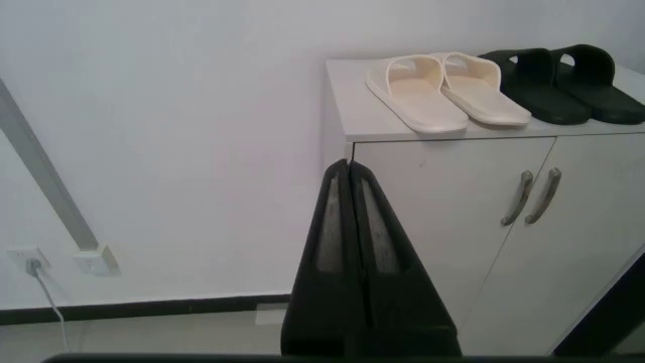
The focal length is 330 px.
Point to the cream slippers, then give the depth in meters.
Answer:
[448,90], 0.462 meters

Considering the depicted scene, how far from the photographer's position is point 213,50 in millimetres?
623

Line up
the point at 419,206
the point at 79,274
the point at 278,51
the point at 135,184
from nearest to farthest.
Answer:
the point at 419,206, the point at 278,51, the point at 135,184, the point at 79,274

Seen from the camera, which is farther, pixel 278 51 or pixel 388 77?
pixel 278 51

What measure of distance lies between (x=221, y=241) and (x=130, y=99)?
431 millimetres

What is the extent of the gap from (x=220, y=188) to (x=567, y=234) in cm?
72.3

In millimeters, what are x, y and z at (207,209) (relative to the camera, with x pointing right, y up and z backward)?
(-287, -61, -840)

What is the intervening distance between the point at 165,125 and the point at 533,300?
867 millimetres

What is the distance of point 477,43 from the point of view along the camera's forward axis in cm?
67.5

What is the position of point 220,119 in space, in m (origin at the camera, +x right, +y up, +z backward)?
(-0.213, 0.142, -0.704)

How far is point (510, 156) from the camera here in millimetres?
443

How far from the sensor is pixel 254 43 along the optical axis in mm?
624

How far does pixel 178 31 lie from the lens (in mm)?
600

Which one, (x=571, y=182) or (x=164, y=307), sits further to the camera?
(x=164, y=307)

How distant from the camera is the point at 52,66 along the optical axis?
612 millimetres

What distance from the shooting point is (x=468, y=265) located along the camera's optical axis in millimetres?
583

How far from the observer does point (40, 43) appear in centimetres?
59.0

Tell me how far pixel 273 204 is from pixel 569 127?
2.067 feet
